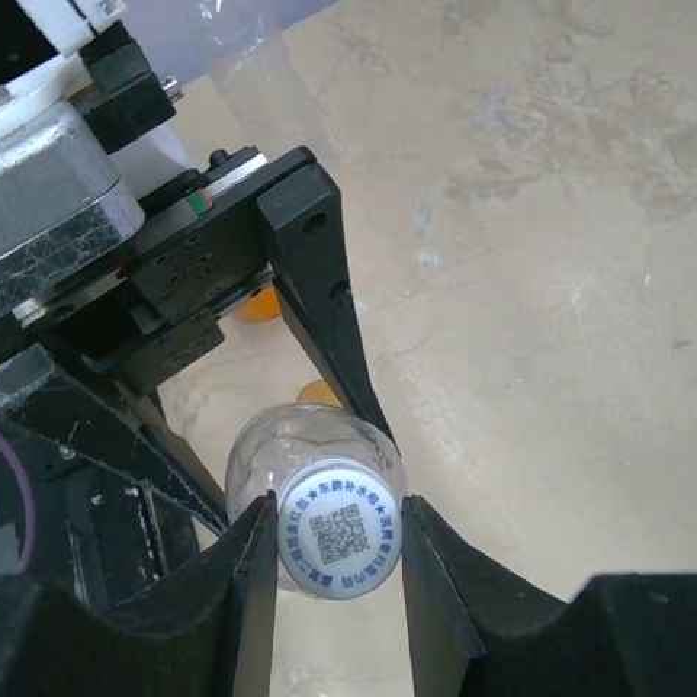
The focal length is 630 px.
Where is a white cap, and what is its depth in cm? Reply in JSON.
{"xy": [341, 526], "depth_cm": 13.7}
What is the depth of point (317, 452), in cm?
18.8
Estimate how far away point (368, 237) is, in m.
0.527
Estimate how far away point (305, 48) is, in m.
0.631
